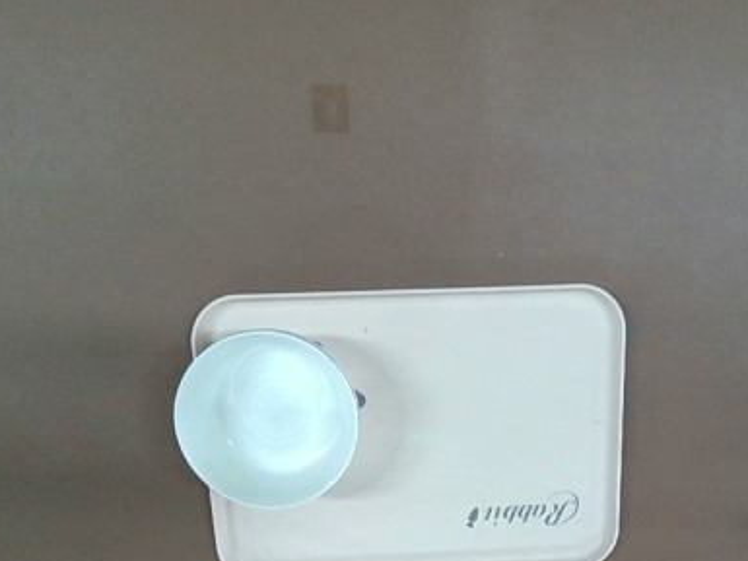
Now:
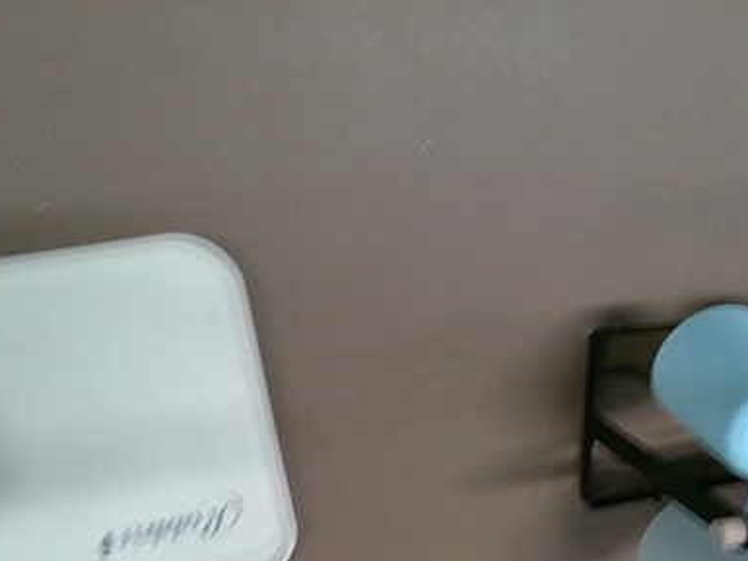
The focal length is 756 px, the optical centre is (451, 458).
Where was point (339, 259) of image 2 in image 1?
[696, 319]
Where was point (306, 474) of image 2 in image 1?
[633, 488]
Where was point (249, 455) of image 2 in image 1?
[595, 464]
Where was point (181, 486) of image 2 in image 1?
[539, 480]
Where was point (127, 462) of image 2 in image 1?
[505, 454]
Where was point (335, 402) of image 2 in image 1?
[669, 433]
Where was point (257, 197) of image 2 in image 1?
[646, 265]
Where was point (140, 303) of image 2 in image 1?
[546, 333]
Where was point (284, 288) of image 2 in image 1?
[651, 336]
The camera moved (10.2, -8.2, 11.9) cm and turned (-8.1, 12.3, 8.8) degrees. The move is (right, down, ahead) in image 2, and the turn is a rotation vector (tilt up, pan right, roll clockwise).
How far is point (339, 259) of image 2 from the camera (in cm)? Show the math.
Same point in image 1: (696, 319)
Lens distortion: small
With the camera's turn undone = (696, 319) rotated by (8.1, -12.3, -8.8) degrees = (500, 189)
Disparity in x = 500 - 339 = 161 px
Pixels from centre = 500 - 451 = 49 px
Depth = (focal length · move right - pixels from centre · move ahead) / disparity = (756 · 10.2 - 49 · 11.9) / 161 = (7711.2 - 583.1) / 161 = 7128.1 / 161 = 44.3 cm
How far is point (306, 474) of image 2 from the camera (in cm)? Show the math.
Same point in image 1: (633, 488)
Lens distortion: small
With the camera's turn undone = (633, 488) rotated by (8.1, -12.3, -8.8) degrees = (463, 366)
Disparity in x = 463 - 306 = 157 px
Pixels from centre = 463 - 451 = 12 px
Depth = (focal length · move right - pixels from centre · move ahead) / disparity = (756 · 10.2 - 12 · 11.9) / 157 = (7711.2 - 142.8) / 157 = 7568.4 / 157 = 48.2 cm
